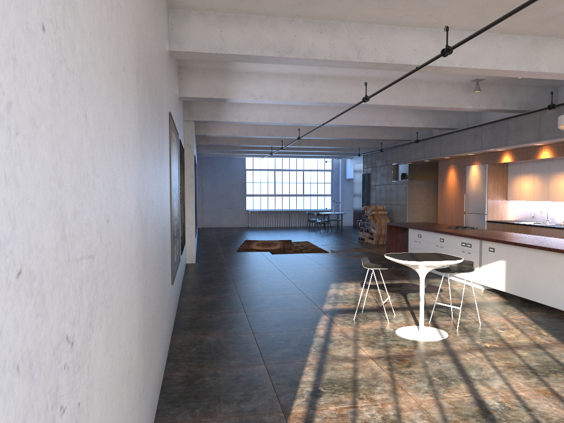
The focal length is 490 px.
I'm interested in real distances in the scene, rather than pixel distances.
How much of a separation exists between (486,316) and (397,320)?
1.30 meters

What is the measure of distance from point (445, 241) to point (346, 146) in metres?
9.24

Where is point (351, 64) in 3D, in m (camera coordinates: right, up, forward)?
(0.66, 2.15, 6.67)

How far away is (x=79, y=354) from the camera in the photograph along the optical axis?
4.75 ft

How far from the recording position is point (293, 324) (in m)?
6.36

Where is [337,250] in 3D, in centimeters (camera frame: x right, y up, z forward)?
(104, -86, 1463)

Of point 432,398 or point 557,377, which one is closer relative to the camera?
point 432,398

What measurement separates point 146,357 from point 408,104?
7947 mm

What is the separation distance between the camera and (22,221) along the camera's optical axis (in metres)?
1.00

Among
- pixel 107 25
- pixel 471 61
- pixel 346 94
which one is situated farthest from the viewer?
pixel 346 94

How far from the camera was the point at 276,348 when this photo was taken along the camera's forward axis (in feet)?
17.6

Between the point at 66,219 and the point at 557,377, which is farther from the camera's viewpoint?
the point at 557,377

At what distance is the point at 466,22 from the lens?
254 inches

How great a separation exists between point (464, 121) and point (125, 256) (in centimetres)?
1232

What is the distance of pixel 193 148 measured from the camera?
11.8 m

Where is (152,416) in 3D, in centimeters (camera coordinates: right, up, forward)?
(-109, -140, 353)

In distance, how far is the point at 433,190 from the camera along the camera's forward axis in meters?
15.7

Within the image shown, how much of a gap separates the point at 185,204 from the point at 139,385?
937 centimetres

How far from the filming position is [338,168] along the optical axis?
26053 millimetres

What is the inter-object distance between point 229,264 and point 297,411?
814 cm

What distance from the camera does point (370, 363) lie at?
490cm

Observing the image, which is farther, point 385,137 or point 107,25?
point 385,137

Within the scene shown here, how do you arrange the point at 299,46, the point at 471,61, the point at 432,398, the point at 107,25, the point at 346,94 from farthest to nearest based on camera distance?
the point at 346,94 → the point at 471,61 → the point at 299,46 → the point at 432,398 → the point at 107,25
